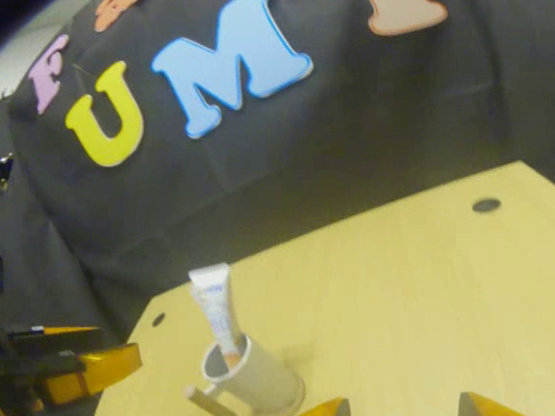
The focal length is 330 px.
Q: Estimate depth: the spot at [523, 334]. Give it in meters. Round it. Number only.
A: 0.23
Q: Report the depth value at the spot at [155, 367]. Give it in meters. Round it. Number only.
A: 0.62
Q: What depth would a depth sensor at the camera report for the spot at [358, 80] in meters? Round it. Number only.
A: 0.60
